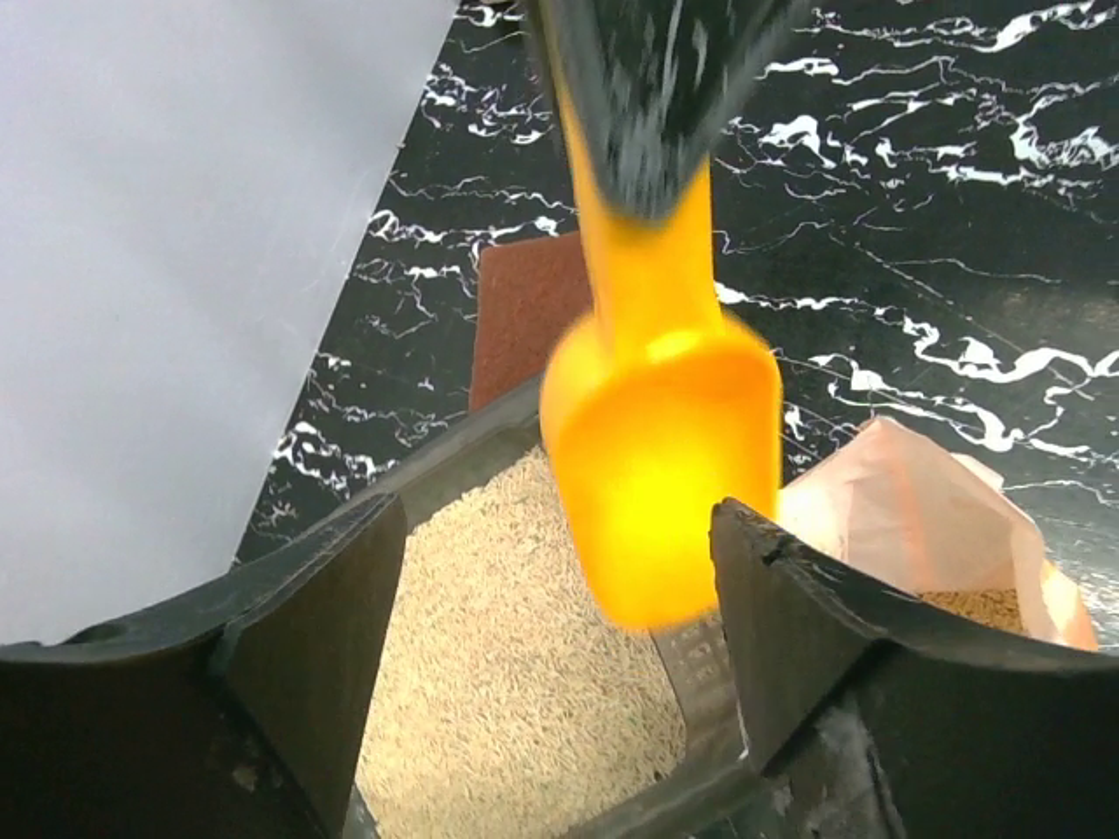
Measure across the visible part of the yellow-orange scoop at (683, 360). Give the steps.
Actual span: about 5.2 cm
Edge pixels: (549, 360), (775, 360)
Apparent span = 775 - 549 = 226 px
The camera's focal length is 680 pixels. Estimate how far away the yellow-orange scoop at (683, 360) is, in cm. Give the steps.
Depth = focal length * actual span / apparent span = 680 * 5.2 / 226 = 15.6 cm
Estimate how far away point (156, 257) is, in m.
0.47
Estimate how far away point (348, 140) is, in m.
0.59
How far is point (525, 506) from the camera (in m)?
0.47
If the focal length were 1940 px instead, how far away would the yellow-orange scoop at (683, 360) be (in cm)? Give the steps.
Depth = focal length * actual span / apparent span = 1940 * 5.2 / 226 = 44.6 cm
